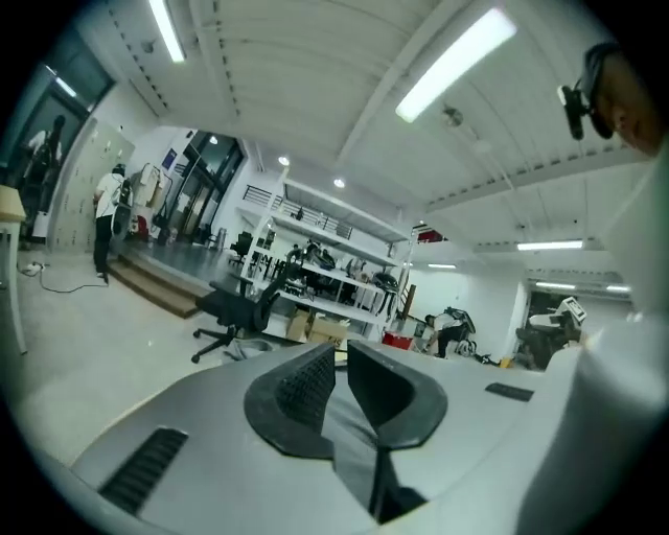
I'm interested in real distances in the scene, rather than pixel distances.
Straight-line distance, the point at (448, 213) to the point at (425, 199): 0.6 m.
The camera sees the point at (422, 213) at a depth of 2.7 m.
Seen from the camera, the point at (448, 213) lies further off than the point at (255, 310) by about 1.6 m.
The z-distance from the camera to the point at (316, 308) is 1.8 m.
